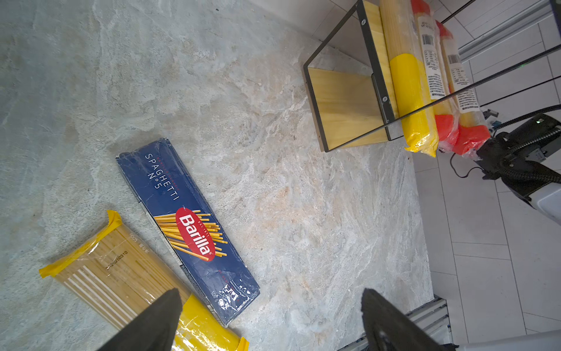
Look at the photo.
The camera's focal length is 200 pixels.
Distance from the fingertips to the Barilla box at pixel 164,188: 24.2cm.
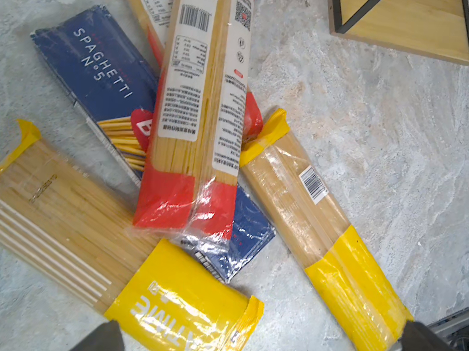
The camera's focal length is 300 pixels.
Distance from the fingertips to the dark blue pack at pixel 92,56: 26.7cm.
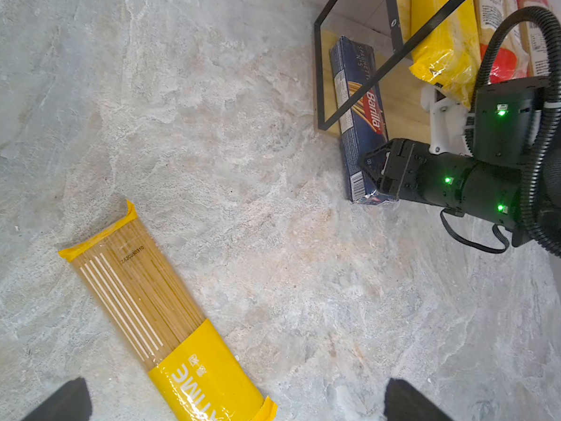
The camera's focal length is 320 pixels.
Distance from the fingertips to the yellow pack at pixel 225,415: 27.2cm.
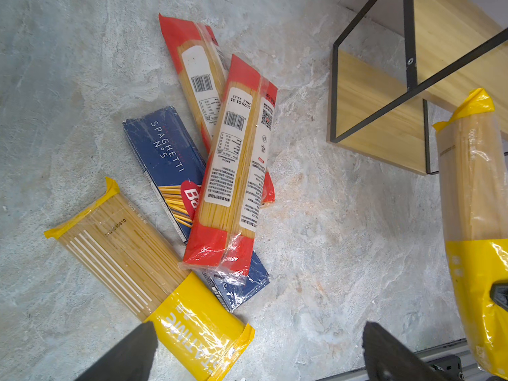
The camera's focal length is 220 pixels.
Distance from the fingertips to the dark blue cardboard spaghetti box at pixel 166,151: 25.4cm.
